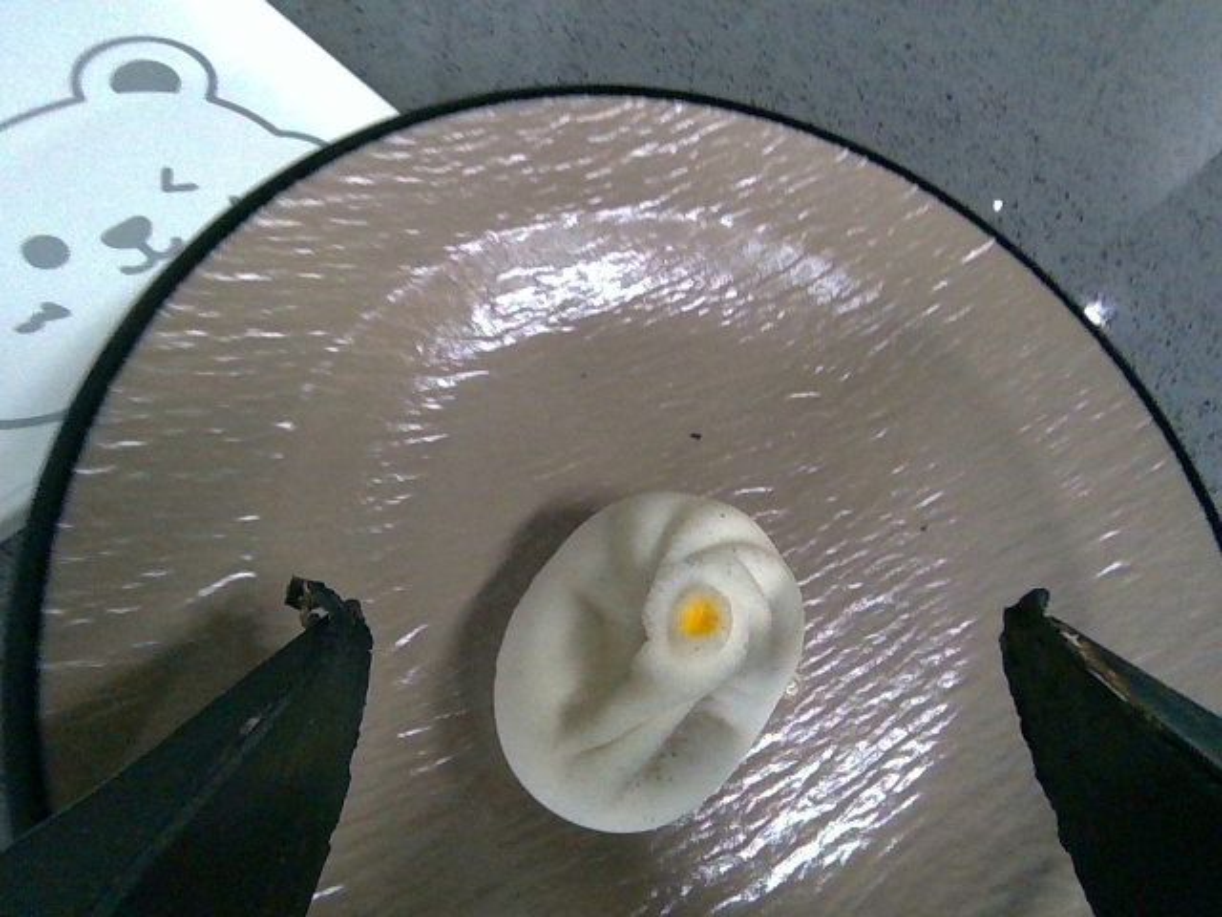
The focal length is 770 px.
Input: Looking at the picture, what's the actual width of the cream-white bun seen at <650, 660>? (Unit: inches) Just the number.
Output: 1.7
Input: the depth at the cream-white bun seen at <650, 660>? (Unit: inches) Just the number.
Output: 4.3
